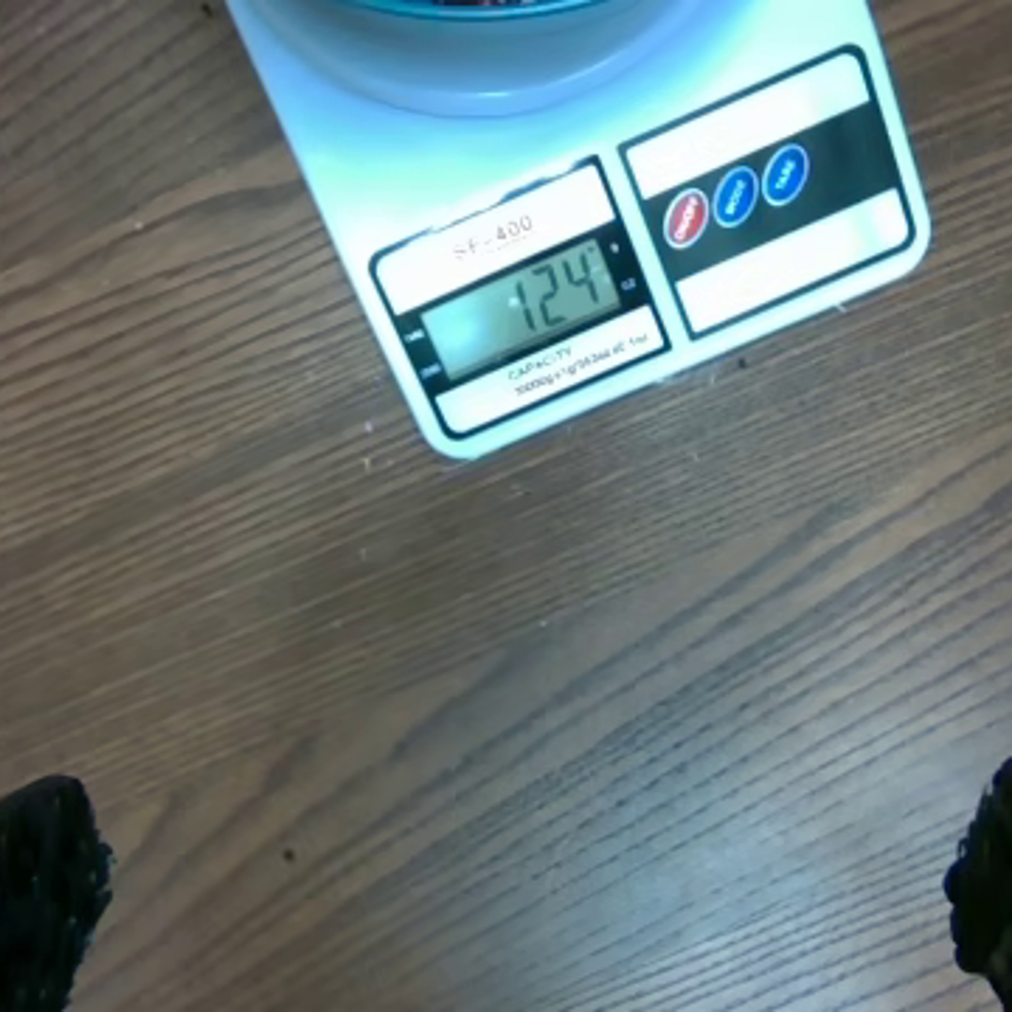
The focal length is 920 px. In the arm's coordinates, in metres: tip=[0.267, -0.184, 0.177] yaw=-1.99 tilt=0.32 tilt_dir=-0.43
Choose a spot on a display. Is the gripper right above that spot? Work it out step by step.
Display: pixel (549, 296)
Where the gripper would land: (543, 534)
Offset right in the picture ≈ 0.001 m
Offset up in the picture ≈ 0.069 m
Picture right, in the arm's axes = (cos(yaw), sin(yaw)) = (cos(-1.99), sin(-1.99)) = (-0.407, -0.913)
Picture up, in the arm's axes = (-sin(yaw), cos(yaw)) = (0.913, -0.407)
Move = offset right * picture right + offset up * picture up = 0.001 * (-0.407, -0.913) + 0.069 * (0.913, -0.407) = (0.063, -0.029) m
Goal = tip + move = (0.267, -0.184) + (0.063, -0.029) = (0.330, -0.213) m
Length of the move = sqrt(0.063^2 + (-0.029)^2) = 0.069 m
Lined up (within 0.02 m)? 0.069 >= 0.02, so no
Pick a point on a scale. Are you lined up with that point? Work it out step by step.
Scale: pixel (611, 172)
Where the gripper would land: (543, 534)
Offset right in the picture ≈ 0.017 m
Offset up in the picture ≈ 0.103 m
Picture right, in the arm's axes = (cos(yaw), sin(yaw)) = (cos(-1.99), sin(-1.99)) = (-0.407, -0.913)
Picture up, in the arm's axes = (-sin(yaw), cos(yaw)) = (0.913, -0.407)
Move = offset right * picture right + offset up * picture up = 0.017 * (-0.407, -0.913) + 0.103 * (0.913, -0.407) = (0.087, -0.057) m
Goal = tip + move = (0.267, -0.184) + (0.087, -0.057) = (0.354, -0.241) m
Length of the move = sqrt(0.087^2 + (-0.057)^2) = 0.104 m
Lined up (within 0.02 m)? 0.104 >= 0.02, so no
